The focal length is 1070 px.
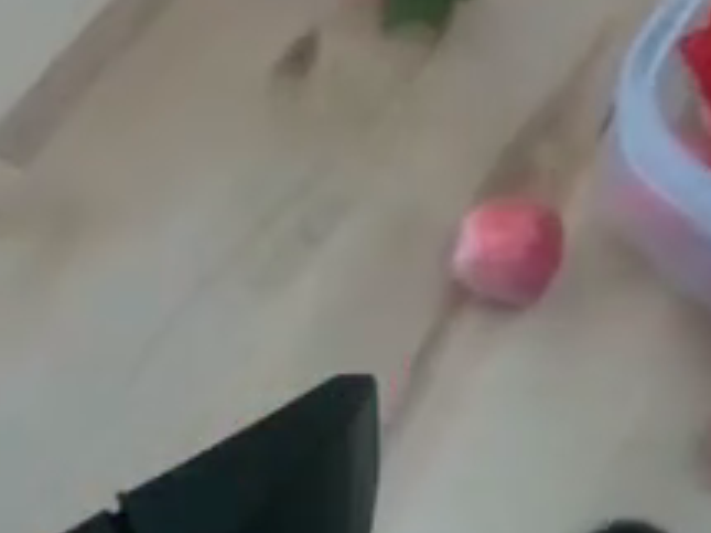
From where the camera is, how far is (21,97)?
0.283m

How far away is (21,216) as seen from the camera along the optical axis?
273mm

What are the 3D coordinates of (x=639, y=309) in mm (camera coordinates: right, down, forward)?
(79, 12, 290)

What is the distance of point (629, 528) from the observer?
253 millimetres

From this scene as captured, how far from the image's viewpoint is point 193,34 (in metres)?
0.297

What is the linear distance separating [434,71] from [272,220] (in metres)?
0.066

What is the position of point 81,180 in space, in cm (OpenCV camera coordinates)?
(-6.5, -2.1, 27.8)

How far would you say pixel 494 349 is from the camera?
279mm

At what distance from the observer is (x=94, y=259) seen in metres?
0.272

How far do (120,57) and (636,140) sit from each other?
0.137 m

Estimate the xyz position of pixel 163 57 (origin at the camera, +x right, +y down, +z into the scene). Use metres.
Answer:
(-0.048, -0.055, 0.293)

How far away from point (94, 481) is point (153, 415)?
19 mm

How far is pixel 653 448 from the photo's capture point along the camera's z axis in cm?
27.7

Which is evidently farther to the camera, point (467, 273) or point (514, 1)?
point (514, 1)

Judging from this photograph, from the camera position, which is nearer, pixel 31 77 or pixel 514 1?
pixel 31 77

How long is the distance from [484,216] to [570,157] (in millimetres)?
47

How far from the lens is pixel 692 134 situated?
311mm

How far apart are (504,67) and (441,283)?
0.233 feet

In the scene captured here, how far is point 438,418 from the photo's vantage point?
10.67 inches

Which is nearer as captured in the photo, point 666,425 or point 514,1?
point 666,425
